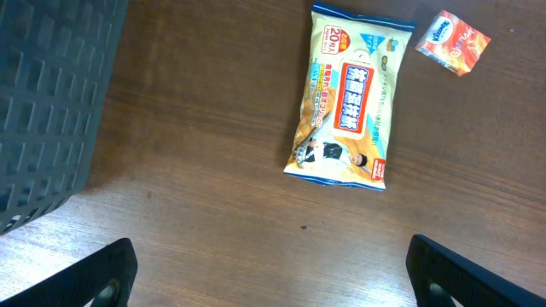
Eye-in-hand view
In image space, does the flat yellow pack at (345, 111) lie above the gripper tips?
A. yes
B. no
A
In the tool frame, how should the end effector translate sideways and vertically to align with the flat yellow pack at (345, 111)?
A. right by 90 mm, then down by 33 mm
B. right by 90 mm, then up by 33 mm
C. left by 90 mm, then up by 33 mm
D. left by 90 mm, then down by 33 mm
A
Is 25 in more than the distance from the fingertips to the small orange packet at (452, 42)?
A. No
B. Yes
B
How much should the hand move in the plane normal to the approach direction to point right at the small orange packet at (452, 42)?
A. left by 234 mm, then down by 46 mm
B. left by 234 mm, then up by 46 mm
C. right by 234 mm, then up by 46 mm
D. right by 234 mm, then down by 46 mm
C
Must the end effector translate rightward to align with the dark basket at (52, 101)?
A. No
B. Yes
A
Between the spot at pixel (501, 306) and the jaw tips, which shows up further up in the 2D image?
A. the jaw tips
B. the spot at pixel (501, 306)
A
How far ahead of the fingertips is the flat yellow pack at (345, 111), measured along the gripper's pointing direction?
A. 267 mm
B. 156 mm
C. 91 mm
A
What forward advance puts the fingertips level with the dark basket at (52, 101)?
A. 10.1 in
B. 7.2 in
B
